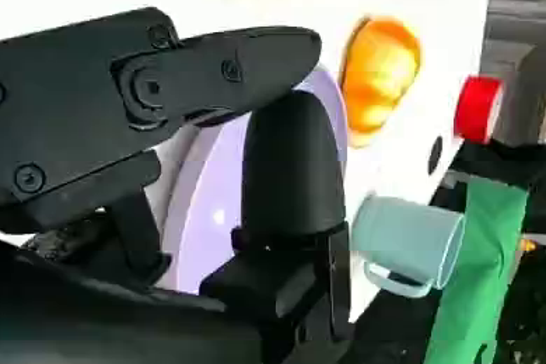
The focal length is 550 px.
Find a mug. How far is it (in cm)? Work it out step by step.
Position in the image: (408, 247)
Edge pixels: (393, 291), (414, 202)
Span in pixels = sqrt((414 - 393)^2 + (291 - 202)^2) = 91 px
Actual span ≈ 9.1 cm
Depth = focal length * actual span / span in pixels = 550 * 9.1 / 91 = 55.0 cm
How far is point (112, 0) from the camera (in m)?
0.21
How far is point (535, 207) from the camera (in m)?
1.44
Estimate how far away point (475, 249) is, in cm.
110.8
